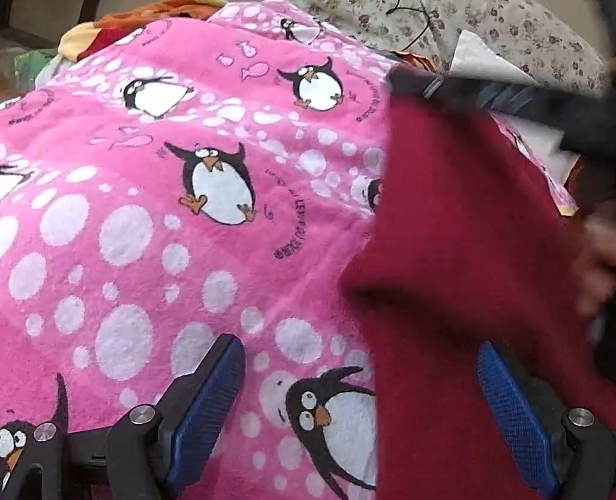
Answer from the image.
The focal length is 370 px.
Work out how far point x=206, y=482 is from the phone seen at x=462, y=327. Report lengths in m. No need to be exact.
There isn't a phone in this view.
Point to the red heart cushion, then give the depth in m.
I can't spot any red heart cushion.
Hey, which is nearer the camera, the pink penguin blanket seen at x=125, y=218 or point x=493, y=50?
The pink penguin blanket seen at x=125, y=218.
